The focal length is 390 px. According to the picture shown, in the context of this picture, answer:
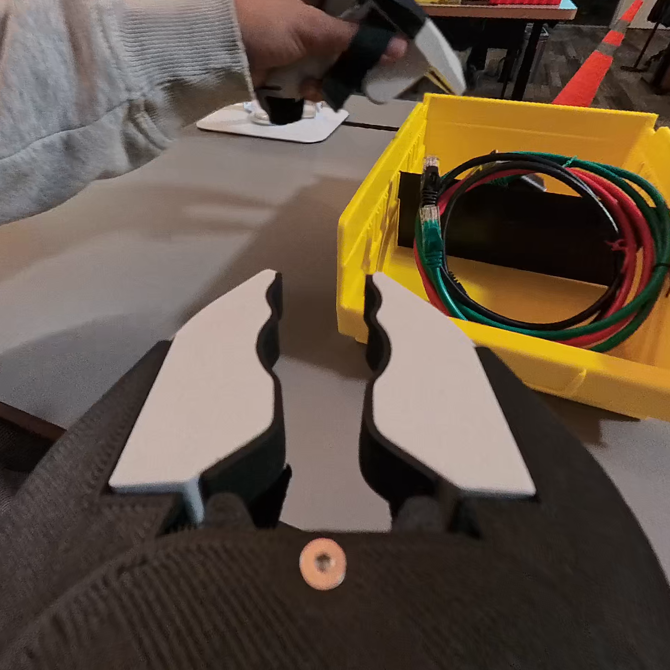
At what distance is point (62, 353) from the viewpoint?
10.95 inches

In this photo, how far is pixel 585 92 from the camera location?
240.6cm

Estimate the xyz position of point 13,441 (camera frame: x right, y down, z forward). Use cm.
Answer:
(-22.2, 7.1, 26.8)

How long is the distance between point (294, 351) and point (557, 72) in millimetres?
4855

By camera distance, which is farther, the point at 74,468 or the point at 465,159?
the point at 465,159

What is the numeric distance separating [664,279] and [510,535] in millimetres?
264

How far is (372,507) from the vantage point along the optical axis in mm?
213

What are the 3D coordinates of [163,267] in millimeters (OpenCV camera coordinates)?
(-159, -65, 347)

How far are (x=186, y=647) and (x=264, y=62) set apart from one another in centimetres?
29.8

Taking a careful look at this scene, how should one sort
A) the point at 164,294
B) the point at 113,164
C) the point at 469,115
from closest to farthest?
the point at 113,164 < the point at 164,294 < the point at 469,115

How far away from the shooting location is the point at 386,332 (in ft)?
0.328

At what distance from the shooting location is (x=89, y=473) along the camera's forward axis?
0.218 ft

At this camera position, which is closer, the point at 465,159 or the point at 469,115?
the point at 469,115

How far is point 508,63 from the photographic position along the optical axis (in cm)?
310.7

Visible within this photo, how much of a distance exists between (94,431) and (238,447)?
0.090 feet

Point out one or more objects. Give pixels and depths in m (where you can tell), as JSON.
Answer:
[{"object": "grey table", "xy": [74, 275], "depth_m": 0.337}, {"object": "switch", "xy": [522, 231], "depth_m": 0.315}, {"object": "yellow bin", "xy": [572, 380], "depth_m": 0.220}, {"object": "green cord", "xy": [430, 236]}]

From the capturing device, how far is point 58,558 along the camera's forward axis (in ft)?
0.184

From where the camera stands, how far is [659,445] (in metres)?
0.239
